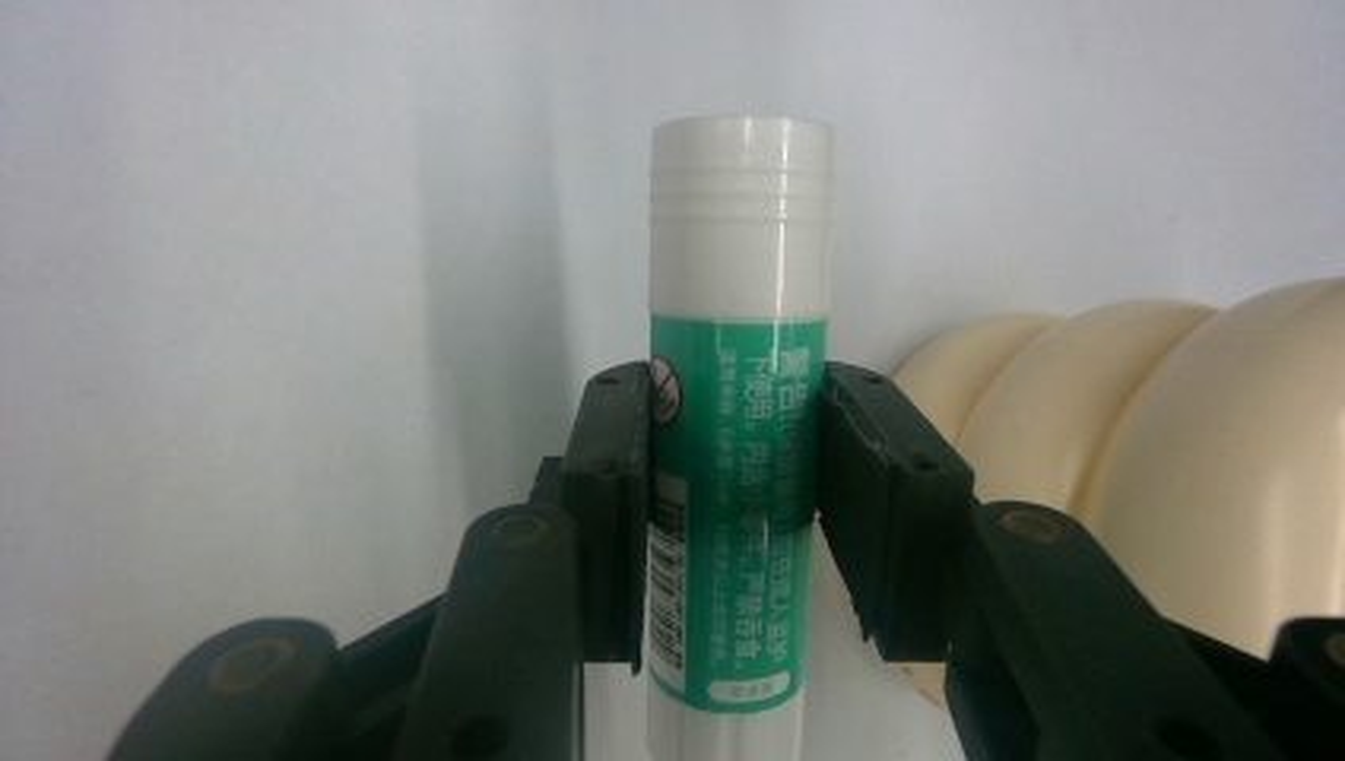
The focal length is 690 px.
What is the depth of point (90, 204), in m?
0.120
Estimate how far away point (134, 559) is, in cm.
12.3
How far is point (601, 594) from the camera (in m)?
0.075
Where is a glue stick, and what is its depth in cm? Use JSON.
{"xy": [740, 188], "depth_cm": 8.4}
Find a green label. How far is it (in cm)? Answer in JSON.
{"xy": [734, 372], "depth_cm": 8.8}
